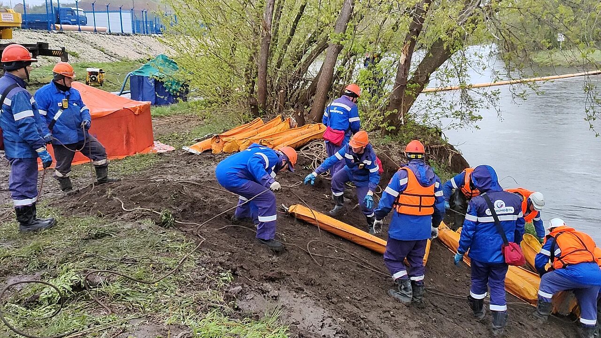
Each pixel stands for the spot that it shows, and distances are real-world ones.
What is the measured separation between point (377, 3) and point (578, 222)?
673 centimetres

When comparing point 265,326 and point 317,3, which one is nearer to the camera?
point 265,326

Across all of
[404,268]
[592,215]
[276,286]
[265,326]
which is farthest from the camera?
[592,215]

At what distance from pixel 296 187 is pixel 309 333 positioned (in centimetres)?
386

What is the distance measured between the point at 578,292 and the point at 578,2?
4742mm

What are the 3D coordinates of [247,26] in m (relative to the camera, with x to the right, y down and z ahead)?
(-1.16, -3.12, 9.74)

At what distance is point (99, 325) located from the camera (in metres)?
3.03

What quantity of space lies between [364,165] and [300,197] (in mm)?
1360

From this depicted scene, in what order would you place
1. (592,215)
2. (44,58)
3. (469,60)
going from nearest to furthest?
(469,60), (592,215), (44,58)

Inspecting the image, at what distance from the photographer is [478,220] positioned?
4.75 metres

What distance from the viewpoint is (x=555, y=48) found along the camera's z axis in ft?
25.4

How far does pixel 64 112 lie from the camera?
5.80 meters

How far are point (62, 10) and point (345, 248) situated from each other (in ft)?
115

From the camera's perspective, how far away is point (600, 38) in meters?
6.93

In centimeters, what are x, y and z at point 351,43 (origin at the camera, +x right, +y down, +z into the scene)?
(93, -229, 811)

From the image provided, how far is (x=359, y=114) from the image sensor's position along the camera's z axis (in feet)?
28.7

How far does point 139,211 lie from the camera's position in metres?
5.10

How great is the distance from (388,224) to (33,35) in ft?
80.1

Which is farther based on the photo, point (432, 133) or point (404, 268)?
point (432, 133)

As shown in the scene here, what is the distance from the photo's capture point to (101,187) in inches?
231

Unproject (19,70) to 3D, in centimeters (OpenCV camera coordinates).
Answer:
(-289, -101, 459)

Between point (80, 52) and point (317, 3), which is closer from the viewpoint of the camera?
point (317, 3)

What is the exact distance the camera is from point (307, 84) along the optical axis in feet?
35.3
